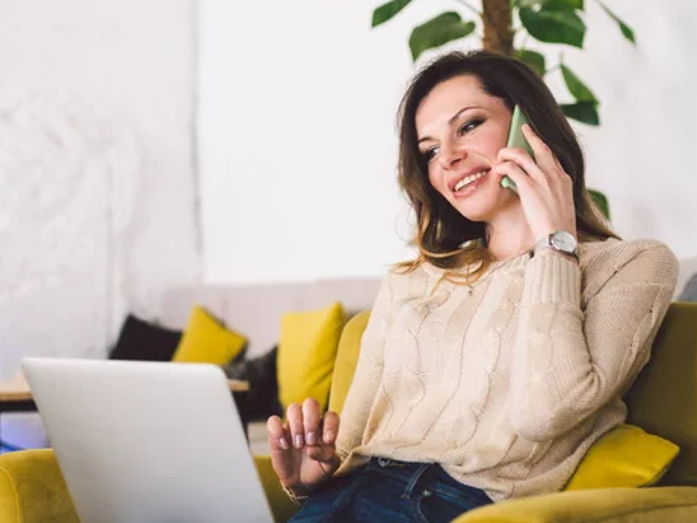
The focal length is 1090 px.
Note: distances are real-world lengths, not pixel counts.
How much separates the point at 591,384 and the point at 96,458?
600 mm

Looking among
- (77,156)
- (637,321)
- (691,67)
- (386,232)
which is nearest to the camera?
(637,321)

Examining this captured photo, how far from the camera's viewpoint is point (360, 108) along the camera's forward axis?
403 centimetres

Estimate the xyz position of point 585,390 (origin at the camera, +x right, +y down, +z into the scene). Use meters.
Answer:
(0.29, 0.16, 1.33)

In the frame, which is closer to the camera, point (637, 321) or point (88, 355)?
point (637, 321)

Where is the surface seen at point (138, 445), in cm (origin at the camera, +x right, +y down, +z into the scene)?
(-23, 20, 120)

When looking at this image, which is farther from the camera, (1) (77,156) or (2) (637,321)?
(1) (77,156)

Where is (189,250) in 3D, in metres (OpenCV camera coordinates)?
(-0.74, -0.05, 5.09)

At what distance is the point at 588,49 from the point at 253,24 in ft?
6.87

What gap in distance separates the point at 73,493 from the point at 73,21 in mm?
3789

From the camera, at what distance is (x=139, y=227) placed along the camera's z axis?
196 inches

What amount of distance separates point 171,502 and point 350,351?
72 cm

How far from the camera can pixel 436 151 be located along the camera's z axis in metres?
1.78

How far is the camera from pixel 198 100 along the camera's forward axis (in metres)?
5.13

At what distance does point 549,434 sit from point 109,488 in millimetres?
540

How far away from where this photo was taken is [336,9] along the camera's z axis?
13.8ft

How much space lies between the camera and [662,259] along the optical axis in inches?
57.6

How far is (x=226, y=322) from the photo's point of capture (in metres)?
4.28

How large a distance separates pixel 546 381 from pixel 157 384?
0.48 meters

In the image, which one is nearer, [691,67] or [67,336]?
[691,67]

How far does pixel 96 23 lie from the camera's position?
16.0 feet

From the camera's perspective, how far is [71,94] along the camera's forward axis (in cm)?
478

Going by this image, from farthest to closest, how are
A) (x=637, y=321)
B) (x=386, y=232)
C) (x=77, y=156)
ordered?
(x=77, y=156) > (x=386, y=232) > (x=637, y=321)
